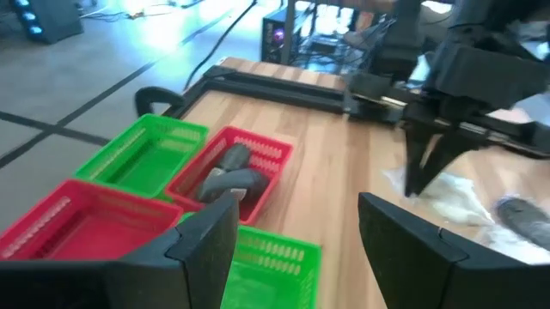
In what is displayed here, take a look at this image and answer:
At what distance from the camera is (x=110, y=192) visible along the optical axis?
32.1 centimetres

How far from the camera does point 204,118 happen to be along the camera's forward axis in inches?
21.23

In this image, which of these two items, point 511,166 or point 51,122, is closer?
point 511,166

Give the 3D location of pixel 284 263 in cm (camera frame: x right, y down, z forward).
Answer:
(0.8, 11.8, 30.7)

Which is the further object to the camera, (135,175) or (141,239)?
(135,175)

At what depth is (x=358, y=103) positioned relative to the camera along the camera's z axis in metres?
0.572

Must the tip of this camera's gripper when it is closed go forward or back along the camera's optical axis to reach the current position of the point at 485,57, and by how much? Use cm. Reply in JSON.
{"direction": "forward", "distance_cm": 7.3}

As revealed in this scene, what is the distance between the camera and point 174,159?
44.3 centimetres

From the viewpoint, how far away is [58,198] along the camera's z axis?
0.315 meters

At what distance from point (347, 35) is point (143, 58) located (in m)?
1.985

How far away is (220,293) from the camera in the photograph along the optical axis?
0.083 m

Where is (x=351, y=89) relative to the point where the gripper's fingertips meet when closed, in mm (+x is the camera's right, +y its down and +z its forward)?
(60, -82, 151)

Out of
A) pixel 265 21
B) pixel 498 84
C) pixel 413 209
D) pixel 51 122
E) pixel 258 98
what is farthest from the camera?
pixel 265 21

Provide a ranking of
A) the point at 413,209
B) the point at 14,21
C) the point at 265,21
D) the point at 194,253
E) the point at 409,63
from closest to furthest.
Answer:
1. the point at 194,253
2. the point at 413,209
3. the point at 409,63
4. the point at 265,21
5. the point at 14,21

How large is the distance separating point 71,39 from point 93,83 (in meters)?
1.114

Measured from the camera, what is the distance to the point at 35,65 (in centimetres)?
244.6

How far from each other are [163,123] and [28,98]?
236.4 centimetres

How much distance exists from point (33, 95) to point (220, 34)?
1.985m

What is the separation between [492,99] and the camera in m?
0.187

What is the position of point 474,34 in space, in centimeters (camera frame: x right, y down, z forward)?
(16.4, -10.1, 22.7)

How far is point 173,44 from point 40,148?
1.809 metres

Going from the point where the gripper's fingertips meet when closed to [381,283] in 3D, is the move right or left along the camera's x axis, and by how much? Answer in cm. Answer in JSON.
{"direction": "right", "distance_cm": 2.3}

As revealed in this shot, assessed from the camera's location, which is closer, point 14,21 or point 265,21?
point 265,21

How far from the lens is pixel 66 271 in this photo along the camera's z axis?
0.110ft

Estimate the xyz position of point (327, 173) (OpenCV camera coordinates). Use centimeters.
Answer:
(8.2, 2.7, 44.9)

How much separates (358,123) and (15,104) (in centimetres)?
251.9

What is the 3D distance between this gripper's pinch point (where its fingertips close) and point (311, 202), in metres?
0.297
